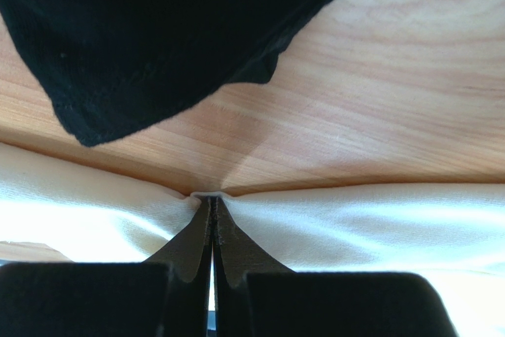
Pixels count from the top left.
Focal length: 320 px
the cream cloth located at [438, 230] lateral side = Right.
the cream cloth located at [438, 230] camera range = 14 centimetres.
